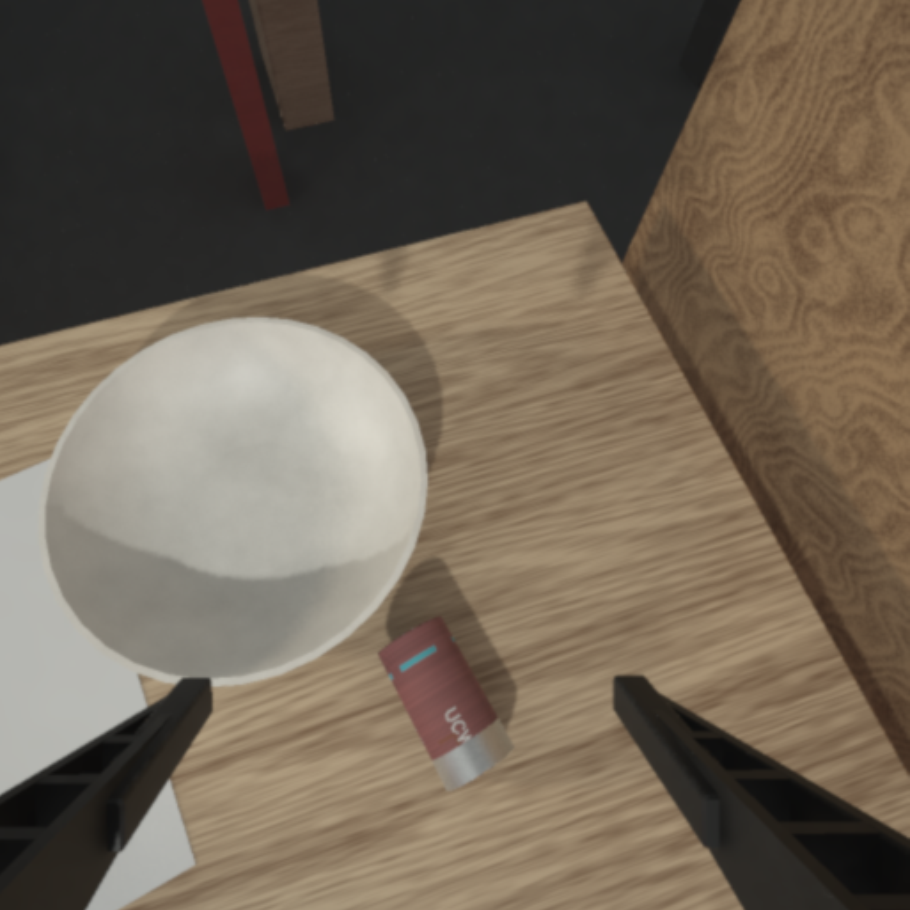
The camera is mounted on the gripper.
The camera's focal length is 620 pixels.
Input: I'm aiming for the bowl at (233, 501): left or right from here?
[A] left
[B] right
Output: [A]
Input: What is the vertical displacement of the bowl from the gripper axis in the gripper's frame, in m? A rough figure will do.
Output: Up by 0.01 m
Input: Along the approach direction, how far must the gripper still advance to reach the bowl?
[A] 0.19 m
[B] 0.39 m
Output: [A]
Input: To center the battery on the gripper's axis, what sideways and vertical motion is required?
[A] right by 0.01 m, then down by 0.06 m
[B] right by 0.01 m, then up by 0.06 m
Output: [A]
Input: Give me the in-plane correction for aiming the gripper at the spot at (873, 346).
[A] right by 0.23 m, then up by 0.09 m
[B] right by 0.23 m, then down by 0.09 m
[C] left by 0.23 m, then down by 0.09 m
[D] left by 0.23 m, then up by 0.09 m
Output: [A]
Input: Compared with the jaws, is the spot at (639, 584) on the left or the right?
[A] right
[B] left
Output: [A]
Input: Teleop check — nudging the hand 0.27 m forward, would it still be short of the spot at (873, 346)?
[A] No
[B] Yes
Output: [A]
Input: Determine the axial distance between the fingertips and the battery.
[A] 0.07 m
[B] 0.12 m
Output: [B]
